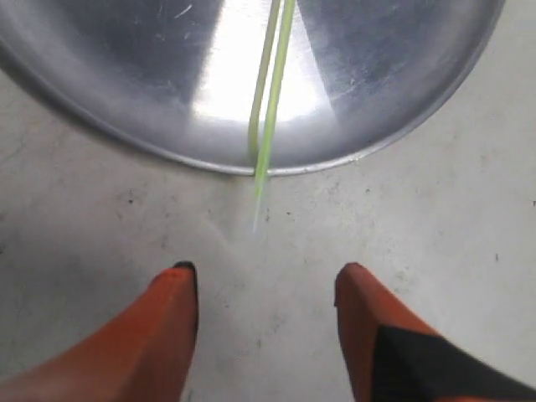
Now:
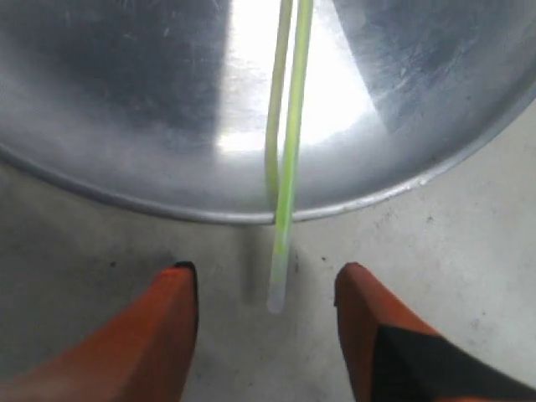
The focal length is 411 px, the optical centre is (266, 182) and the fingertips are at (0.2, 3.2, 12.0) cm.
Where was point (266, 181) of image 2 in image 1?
[248, 144]
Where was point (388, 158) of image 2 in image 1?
[337, 138]
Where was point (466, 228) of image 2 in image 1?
[395, 200]
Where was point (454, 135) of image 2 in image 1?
[385, 127]
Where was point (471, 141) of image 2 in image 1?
[397, 130]
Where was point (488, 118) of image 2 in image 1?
[410, 116]
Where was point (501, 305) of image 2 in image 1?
[421, 263]
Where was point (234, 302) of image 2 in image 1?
[219, 239]
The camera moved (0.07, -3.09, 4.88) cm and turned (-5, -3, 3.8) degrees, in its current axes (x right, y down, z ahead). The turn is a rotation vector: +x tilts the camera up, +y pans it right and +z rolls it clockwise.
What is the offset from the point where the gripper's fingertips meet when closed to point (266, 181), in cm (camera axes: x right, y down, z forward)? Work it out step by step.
In image 1: (248, 144)
Lens distortion: small
Corrected for the turn = (248, 144) rotated by (5, 3, -3.8) degrees = (266, 108)
Disparity in y = 108 − 181 = -73 px
Pixels from centre = 108 − 182 = -74 px
Depth = (focal length × move down − pixels from centre × move ahead) / disparity = (411 × (-3.09) − (-74) × 4.88) / (-73) = (-1269.99 − (-361.12)) / (-73) = -908.87 / (-73) = 12.5 cm
Right of the camera = (x − centre x) × depth / focal length = (266 − 266) × 12.5 / 411 = 0.0 cm
Down from the camera = (y − centre y) × depth / focal length = (181 − 182) × 12.5 / 411 = 0.0 cm
From the fingertips = (right, down, depth) − fingertips = (0.0, 0.0, 12.5) − (0.2, 3.2, 12.0) = (-0.2, -3.2, 0.5) cm
Between the fingers? no
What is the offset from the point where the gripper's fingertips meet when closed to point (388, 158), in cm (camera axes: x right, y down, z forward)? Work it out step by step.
In image 1: (337, 138)
Lens distortion: small
Corrected for the turn = (337, 138) rotated by (5, 3, -3.8) degrees = (356, 95)
Disparity in y = 95 − 158 = -63 px
Pixels from centre = 95 − 182 = -87 px
Depth = (focal length × move down − pixels from centre × move ahead) / disparity = (411 × (-3.09) − (-87) × 4.88) / (-63) = (-1269.99 − (-424.56)) / (-63) = -845.43 / (-63) = 13.4 cm
Right of the camera = (x − centre x) × depth / focal length = (388 − 266) × 13.4 / 411 = 4.0 cm
Down from the camera = (y − centre y) × depth / focal length = (158 − 182) × 13.4 / 411 = -0.8 cm
From the fingertips = (right, down, depth) − fingertips = (4.0, -0.8, 13.4) − (0.2, 3.2, 12.0) = (3.8, -4.0, 1.4) cm
Between the fingers? no
